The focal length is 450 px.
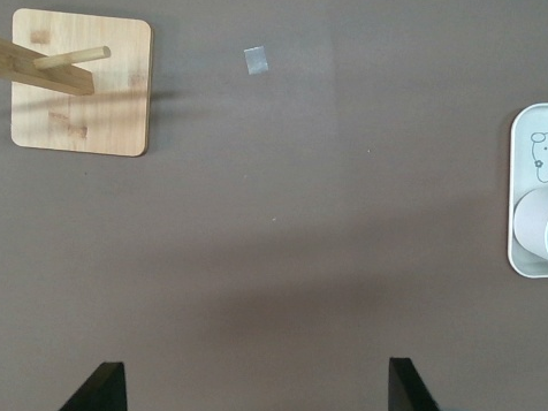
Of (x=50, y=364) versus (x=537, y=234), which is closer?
(x=537, y=234)

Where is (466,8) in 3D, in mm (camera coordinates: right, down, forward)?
(230, -235, 520)

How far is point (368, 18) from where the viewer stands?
1.717ft

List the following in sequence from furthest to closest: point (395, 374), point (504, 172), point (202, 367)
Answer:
point (202, 367) > point (504, 172) > point (395, 374)

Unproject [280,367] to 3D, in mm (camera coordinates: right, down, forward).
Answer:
(9, 212, 585)

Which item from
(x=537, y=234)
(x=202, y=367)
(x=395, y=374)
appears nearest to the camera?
(x=395, y=374)

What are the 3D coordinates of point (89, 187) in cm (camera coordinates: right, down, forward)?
(-22.7, -2.3, 55.5)

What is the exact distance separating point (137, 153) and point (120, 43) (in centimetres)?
13.0

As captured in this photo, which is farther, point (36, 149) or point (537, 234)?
point (36, 149)

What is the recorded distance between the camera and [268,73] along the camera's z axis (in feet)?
1.751

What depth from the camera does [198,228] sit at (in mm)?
561

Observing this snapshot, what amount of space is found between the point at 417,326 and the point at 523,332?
0.466ft

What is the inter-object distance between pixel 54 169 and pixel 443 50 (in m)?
0.495

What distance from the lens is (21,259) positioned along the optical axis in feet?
1.868

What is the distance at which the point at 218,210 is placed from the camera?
0.557 m

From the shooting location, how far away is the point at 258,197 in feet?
1.819

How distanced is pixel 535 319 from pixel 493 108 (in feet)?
0.922

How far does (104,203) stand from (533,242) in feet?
1.699

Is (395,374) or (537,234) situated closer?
(395,374)

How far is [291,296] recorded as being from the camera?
22.50 inches

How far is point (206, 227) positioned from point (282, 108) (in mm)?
174

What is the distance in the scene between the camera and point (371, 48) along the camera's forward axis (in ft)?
1.733

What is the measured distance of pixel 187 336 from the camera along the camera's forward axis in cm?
58.1
